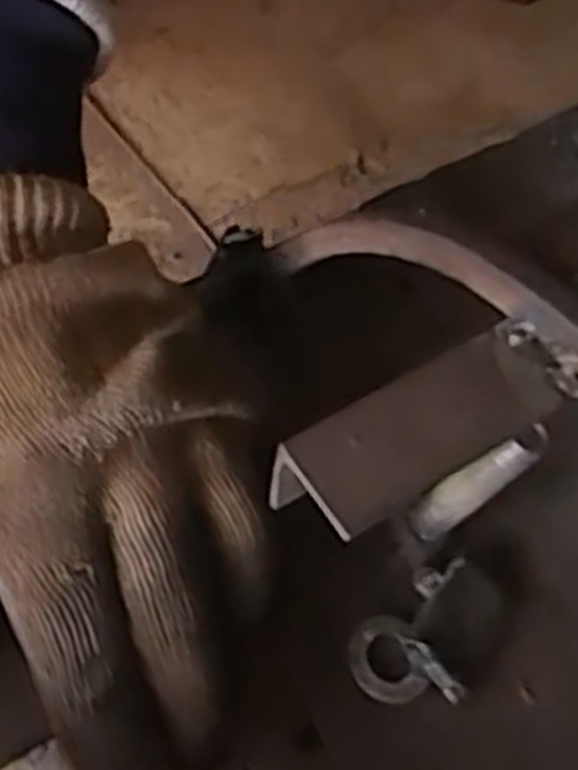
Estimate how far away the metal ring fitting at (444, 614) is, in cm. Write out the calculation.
Edge pixels: (365, 695), (502, 594)
Physical span ≈ 4.9 cm
Span in the image = √((502 − 365)² + (695 − 594)²) = 170 px
Focal length ≈ 1010 px
Depth = focal length × physical span / span in the image = 1010 × 4.9 / 170 = 29.1 cm
